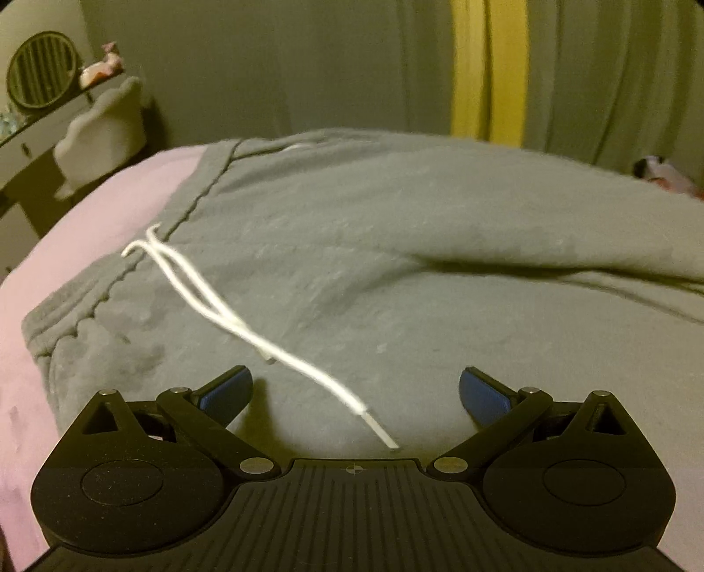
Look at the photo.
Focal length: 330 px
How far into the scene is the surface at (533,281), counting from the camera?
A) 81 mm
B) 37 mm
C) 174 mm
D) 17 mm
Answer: C)
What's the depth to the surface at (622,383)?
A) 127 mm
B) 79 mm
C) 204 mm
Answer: A)
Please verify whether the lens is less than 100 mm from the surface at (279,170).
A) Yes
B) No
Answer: B)
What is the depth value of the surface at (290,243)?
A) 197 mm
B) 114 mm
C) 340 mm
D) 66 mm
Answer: A)
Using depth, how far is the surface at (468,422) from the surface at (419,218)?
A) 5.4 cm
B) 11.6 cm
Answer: B)
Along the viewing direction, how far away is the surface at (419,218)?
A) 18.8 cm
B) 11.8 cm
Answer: A)
